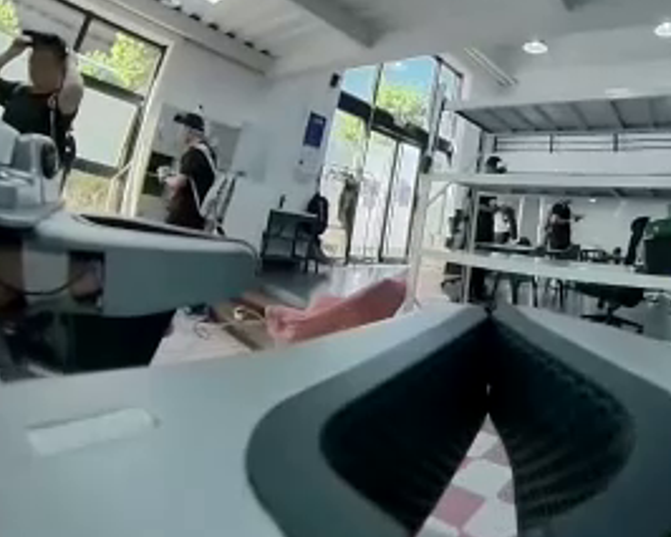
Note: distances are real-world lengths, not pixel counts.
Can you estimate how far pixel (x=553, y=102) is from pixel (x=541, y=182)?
Best guess: 42cm.
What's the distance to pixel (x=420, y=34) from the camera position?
Roughly 270cm.
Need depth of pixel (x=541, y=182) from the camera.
Somewhere near 154cm.
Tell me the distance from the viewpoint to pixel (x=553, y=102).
The depth is 147cm.
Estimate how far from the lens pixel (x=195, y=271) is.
Its depth is about 17cm.
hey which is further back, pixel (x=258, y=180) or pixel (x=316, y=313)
That would be pixel (x=258, y=180).
